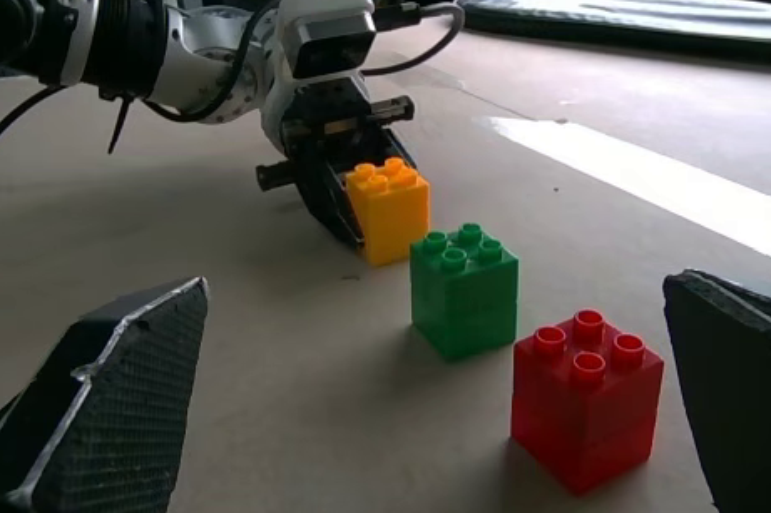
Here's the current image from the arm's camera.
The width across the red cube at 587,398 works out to 4.2 centimeters.
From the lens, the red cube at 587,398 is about 17.7 centimeters away.
